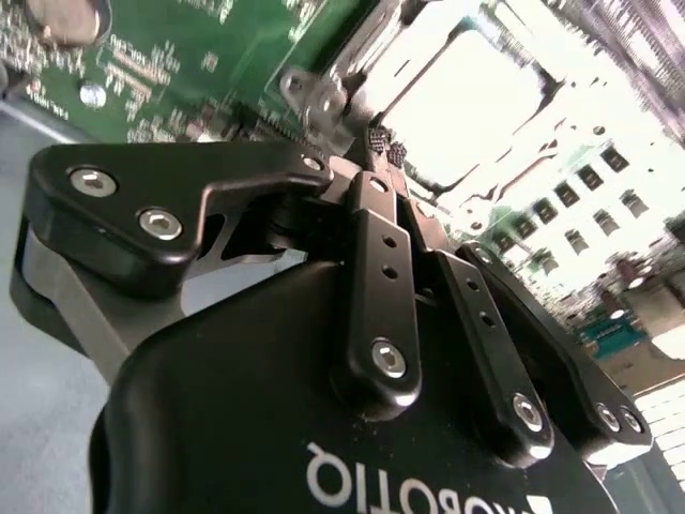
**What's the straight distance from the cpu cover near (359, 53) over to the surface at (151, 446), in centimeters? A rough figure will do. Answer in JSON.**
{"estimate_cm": 12}

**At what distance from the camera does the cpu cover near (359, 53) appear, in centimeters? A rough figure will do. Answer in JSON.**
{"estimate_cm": 13}

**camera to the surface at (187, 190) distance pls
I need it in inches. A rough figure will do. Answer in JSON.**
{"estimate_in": 3}

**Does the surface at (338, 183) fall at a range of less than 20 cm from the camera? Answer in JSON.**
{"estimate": true}

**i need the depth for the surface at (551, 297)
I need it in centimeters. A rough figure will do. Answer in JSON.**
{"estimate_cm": 21}

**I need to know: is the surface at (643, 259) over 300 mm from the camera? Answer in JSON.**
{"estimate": false}

